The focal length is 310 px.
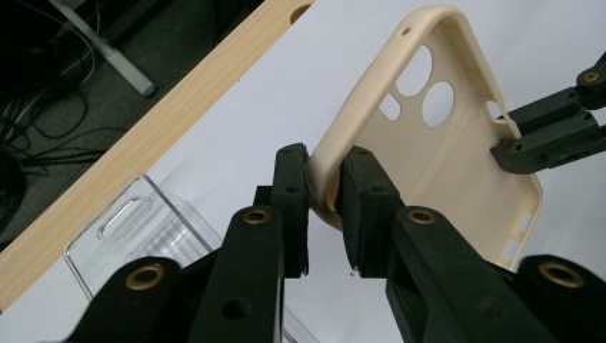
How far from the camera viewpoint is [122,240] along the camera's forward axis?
345 mm

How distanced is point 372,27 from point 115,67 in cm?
139.5

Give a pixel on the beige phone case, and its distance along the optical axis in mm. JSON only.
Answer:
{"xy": [436, 153], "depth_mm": 155}

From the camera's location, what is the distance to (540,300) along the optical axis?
0.185 feet

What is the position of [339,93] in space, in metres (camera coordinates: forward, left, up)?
(0.362, -0.045, 0.090)

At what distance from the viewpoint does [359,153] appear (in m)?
0.106

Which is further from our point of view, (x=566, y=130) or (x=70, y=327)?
(x=70, y=327)

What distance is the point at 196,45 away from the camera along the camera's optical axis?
4.478 feet

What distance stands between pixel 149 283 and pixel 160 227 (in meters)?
0.312

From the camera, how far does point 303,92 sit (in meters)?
0.373

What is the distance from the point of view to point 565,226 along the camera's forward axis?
0.262m

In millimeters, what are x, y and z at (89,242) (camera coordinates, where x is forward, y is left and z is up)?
(354, 244, -82)

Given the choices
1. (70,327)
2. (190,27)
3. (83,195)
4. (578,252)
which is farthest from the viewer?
(190,27)

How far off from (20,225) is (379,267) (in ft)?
5.114

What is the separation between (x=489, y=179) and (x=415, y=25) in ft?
0.341

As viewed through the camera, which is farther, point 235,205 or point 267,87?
point 267,87

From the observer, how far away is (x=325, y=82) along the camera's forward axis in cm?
37.3

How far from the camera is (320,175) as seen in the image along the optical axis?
0.105 m
